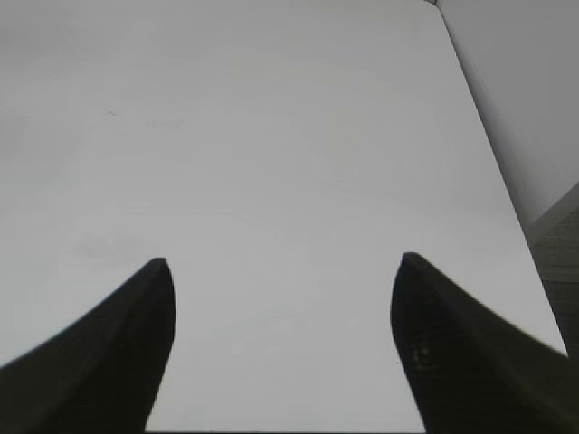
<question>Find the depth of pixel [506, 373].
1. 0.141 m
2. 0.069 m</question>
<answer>2.</answer>
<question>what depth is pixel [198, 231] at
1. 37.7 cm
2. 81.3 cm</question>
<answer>1.</answer>
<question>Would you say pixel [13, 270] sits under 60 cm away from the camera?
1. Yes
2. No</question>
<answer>1.</answer>
